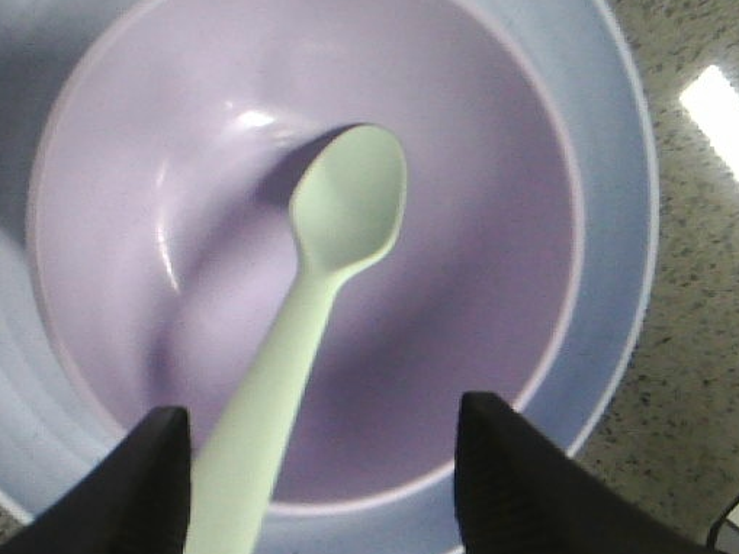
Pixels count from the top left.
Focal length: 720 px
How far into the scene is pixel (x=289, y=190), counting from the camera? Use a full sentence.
The distance from the camera to pixel (x=289, y=190) is 21.4 centimetres.
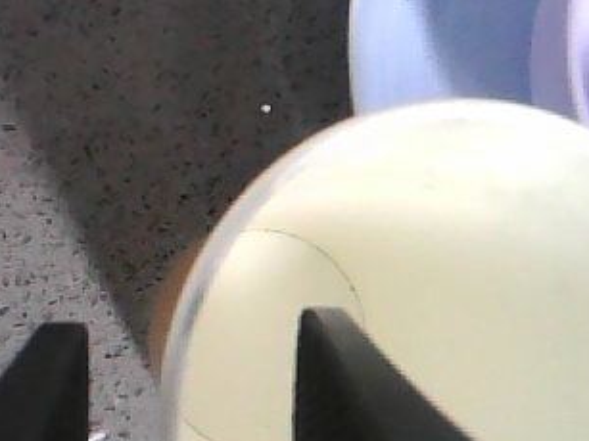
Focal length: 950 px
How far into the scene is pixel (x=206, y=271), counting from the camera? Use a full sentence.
The distance from the camera to pixel (x=206, y=271) is 13.4 centimetres.
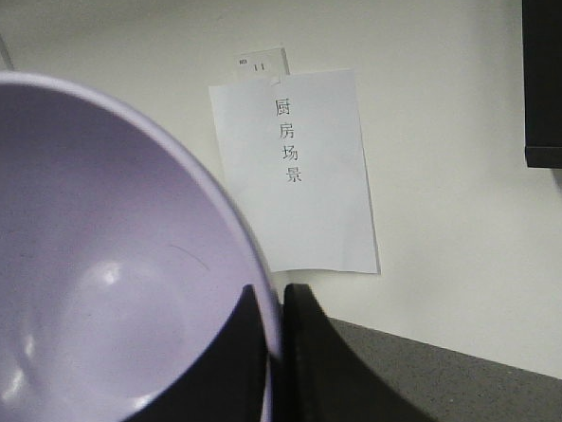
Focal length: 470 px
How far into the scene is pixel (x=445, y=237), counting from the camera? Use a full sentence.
The distance from the camera to pixel (x=445, y=237) is 61.2 centimetres.
